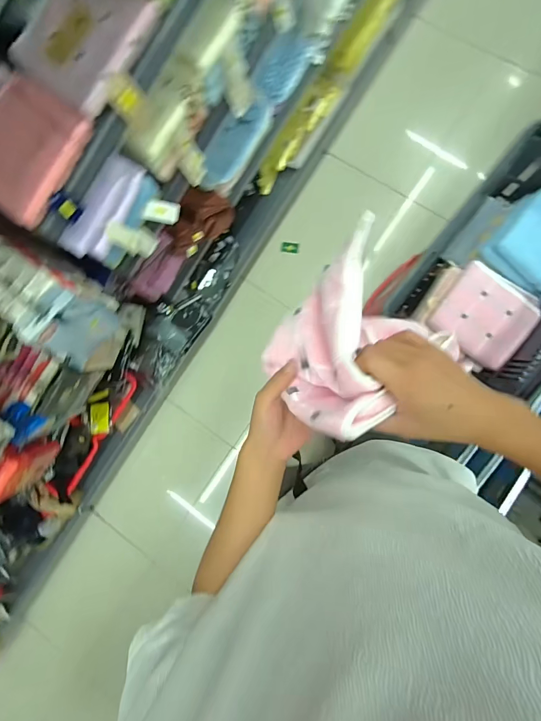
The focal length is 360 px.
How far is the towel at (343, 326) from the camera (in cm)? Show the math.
Edge pixels: (371, 212), (343, 441)
Physical size ≈ 23.9 cm
Apparent size = √((371 − 343)² + (441 − 212)²) = 231 px
Distance = focal length × physical size ÷ apparent size = 360 × 23.9 ÷ 231 = 37.2 cm
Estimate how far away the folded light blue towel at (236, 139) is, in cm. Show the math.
Edge pixels: (262, 99), (205, 189)
Physical size ≈ 31.2 cm
Apparent size = √((262 − 205)² + (189 − 99)²) = 107 px
Distance = focal length × physical size ÷ apparent size = 360 × 31.2 ÷ 107 = 105.0 cm
